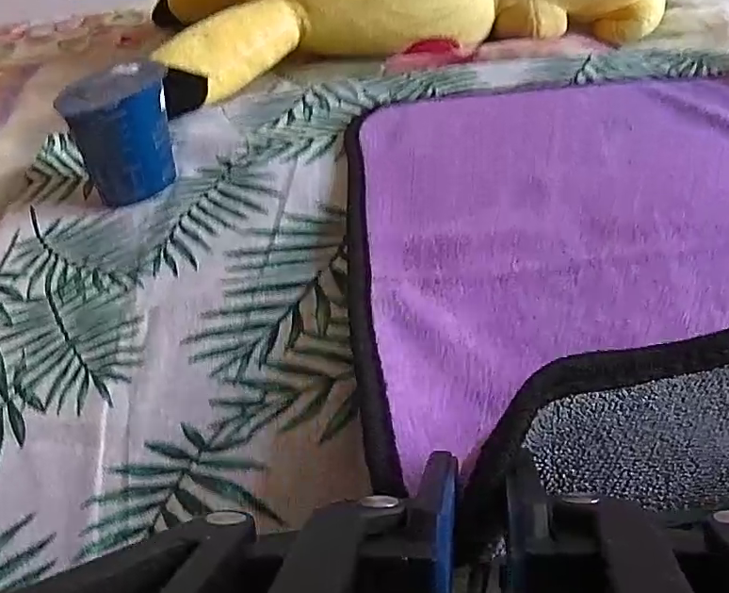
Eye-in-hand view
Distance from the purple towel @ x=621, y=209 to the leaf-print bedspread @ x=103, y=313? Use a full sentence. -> Taking depth into account, the leaf-print bedspread @ x=103, y=313 and the purple towel @ x=621, y=209 are 240 millimeters apart.
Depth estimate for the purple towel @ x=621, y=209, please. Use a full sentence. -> The range from the camera to the purple towel @ x=621, y=209 is 302 millimeters.
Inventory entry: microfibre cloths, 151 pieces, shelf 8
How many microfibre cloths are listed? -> The entry lists 151 microfibre cloths.
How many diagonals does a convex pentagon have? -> A convex pentagon has five diagonals.
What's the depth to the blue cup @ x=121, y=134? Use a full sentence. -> Along the camera's viewing axis, the blue cup @ x=121, y=134 is 350 millimeters out.
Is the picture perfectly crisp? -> No, it looks somewhat soft and grainy.
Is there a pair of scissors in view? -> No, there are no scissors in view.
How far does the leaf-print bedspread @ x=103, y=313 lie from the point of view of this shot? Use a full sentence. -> The camera sees the leaf-print bedspread @ x=103, y=313 at a depth of 304 millimeters.
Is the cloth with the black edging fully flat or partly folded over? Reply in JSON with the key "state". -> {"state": "partly folded over"}
